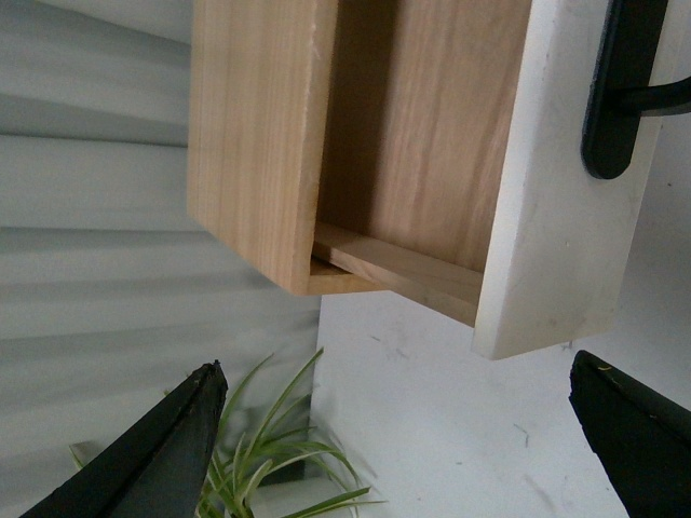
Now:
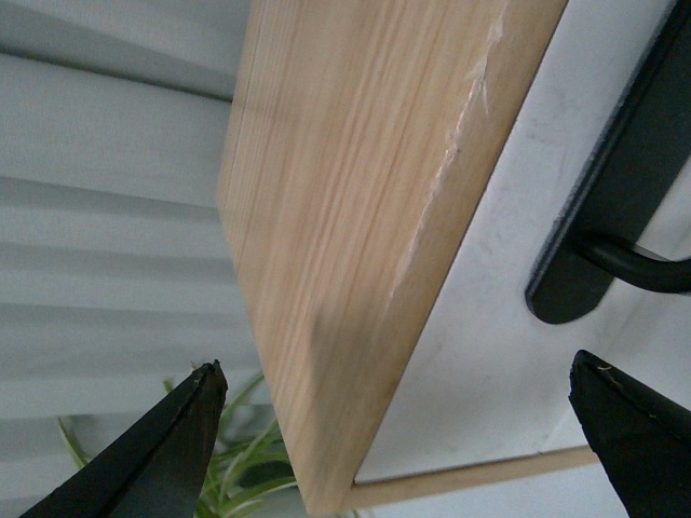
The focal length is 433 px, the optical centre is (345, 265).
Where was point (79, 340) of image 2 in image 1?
[85, 366]
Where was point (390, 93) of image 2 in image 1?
[284, 69]
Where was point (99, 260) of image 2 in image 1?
[98, 288]
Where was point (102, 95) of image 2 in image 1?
[90, 153]
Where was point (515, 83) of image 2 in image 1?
[328, 46]
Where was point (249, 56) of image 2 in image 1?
[200, 103]
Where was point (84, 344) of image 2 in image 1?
[90, 369]
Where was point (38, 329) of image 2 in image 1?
[49, 361]
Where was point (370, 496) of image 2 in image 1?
[322, 287]
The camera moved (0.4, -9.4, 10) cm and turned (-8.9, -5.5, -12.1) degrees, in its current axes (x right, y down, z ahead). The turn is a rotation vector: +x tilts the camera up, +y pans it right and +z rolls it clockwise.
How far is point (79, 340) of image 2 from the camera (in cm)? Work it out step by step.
Match in image 1: (85, 366)
Lens distortion: small
Without the rotation = (85, 366) rotated by (8.9, 5.5, 12.1) degrees = (134, 246)
Disparity in y = 246 - 340 = -94 px
Pixels from centre = 246 - 265 = -19 px
Depth = (focal length × move down - pixels from centre × move ahead) / disparity = (433 × (-9.4) - (-19) × 10) / (-94) = (-4070.2 - (-190)) / (-94) = -3880.2 / (-94) = 41.3 cm
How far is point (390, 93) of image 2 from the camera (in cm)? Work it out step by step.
Match in image 1: (284, 69)
Lens distortion: small
Without the rotation = (284, 69) rotated by (8.9, 5.5, 12.1) degrees = (376, -22)
Disparity in y = -22 - 93 = -115 px
Pixels from centre = -22 - 265 = -287 px
Depth = (focal length × move down - pixels from centre × move ahead) / disparity = (433 × (-9.4) - (-287) × 10) / (-115) = (-4070.2 - (-2870)) / (-115) = -1200.2 / (-115) = 10.4 cm
